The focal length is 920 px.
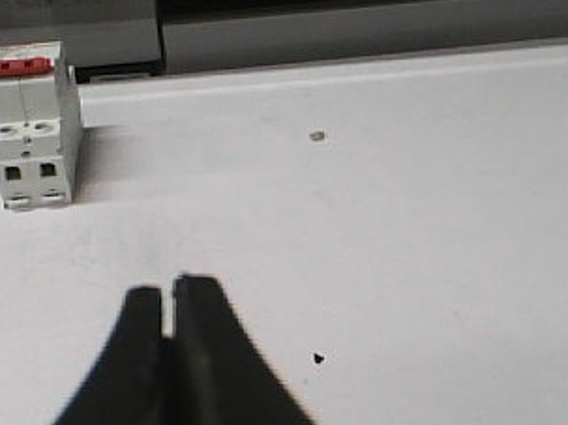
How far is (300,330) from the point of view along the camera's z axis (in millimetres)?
382

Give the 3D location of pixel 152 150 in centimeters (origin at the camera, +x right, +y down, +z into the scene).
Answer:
(-7.1, -3.3, 50.0)

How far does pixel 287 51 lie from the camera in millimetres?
576

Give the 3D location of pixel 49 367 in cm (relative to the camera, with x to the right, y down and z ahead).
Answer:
(-9.3, 6.2, 36.9)

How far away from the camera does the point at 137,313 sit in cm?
10.6

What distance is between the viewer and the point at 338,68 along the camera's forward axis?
1.861 ft

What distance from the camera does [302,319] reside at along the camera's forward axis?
0.388 m

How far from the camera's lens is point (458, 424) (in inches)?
13.51

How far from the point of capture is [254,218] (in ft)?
1.462

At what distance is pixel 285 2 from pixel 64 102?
0.594ft

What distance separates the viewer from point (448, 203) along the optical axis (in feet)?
1.476

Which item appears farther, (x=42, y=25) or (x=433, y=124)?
(x=42, y=25)

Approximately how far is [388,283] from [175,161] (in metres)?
0.142

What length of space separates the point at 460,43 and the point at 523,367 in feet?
0.892

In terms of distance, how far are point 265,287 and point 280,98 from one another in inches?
6.60

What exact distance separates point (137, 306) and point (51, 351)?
0.287 meters

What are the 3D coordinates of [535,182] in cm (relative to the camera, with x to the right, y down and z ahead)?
(11.8, -1.5, 46.1)

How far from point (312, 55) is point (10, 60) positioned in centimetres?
21.2

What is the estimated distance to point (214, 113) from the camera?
52.9cm

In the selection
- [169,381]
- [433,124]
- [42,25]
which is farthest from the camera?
[42,25]

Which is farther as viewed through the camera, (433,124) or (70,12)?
(70,12)

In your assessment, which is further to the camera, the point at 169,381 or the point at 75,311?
the point at 75,311

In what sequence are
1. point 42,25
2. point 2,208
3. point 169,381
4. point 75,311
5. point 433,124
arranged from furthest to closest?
1. point 42,25
2. point 433,124
3. point 2,208
4. point 75,311
5. point 169,381
